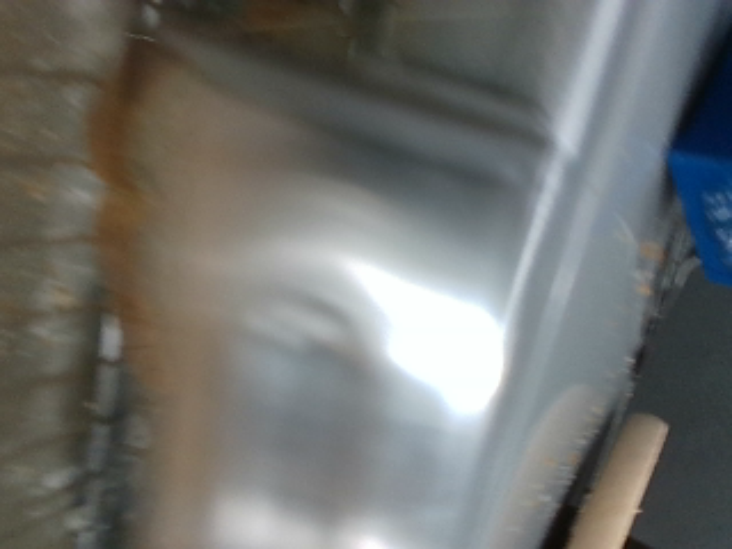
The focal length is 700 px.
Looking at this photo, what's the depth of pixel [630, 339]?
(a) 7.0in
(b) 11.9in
a

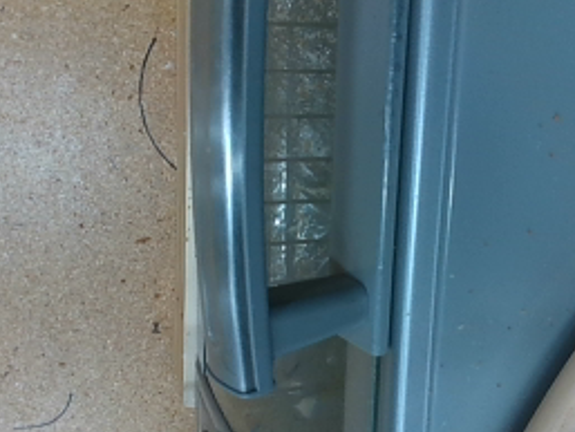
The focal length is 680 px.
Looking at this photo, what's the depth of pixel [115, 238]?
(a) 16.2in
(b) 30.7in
a

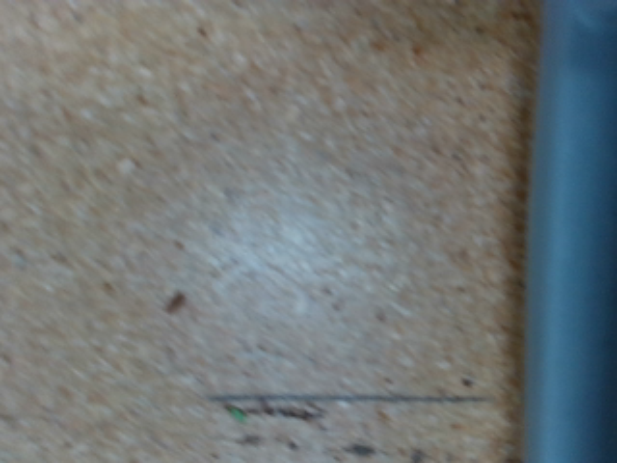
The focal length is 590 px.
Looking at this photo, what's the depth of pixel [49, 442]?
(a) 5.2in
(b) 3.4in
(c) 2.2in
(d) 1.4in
a

